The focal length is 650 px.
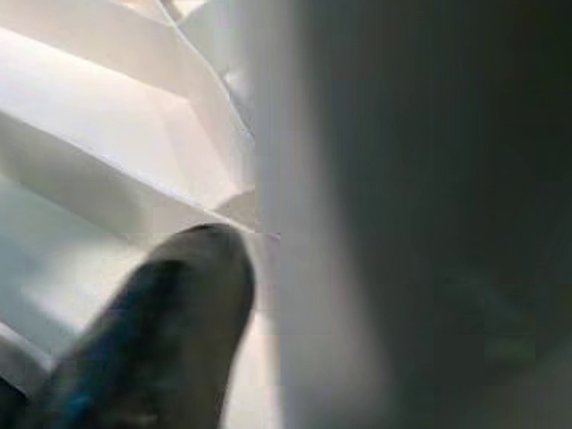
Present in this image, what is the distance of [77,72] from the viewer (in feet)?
0.791

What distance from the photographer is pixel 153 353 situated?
0.066 m

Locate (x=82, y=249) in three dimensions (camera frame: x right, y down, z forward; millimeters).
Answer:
(-56, 9, 185)

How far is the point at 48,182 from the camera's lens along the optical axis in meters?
0.199

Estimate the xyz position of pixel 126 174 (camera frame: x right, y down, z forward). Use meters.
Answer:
(-0.043, -0.011, 0.178)

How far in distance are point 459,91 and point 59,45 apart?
0.223 meters

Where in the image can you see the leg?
(507,139)

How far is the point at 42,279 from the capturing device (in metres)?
0.176

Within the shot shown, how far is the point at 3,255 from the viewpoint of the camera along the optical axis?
0.598 feet

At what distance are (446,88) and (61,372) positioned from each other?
0.047 m

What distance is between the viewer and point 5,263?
0.180 m

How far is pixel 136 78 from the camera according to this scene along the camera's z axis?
0.777 feet

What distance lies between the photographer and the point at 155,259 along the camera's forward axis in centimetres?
8.1
